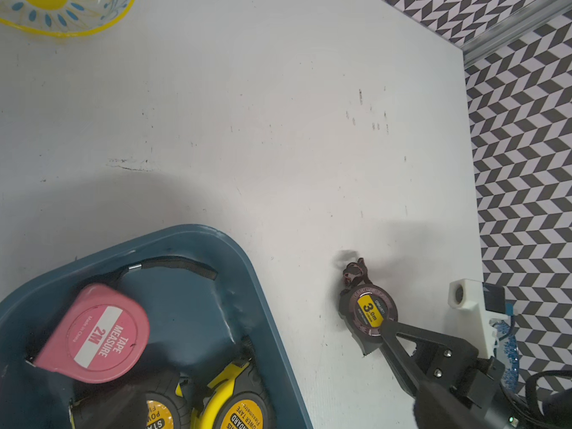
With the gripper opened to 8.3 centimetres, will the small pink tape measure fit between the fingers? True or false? true
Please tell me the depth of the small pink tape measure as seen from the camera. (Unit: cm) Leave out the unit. 19.5
